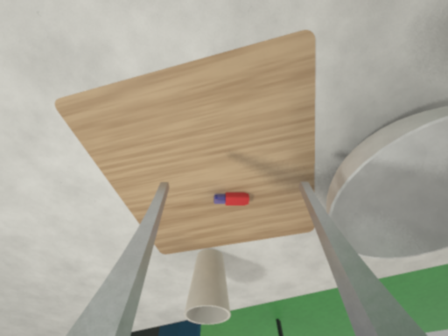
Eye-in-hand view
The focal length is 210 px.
the bowl near (x=395, y=189) lateral offset relative to the gripper (inches; count right as positive):
8.5
gripper advance to level with the bowl near (x=395, y=189) (inches):
2.8
range to the plug near (x=232, y=198) from gripper tips (inches):
4.2
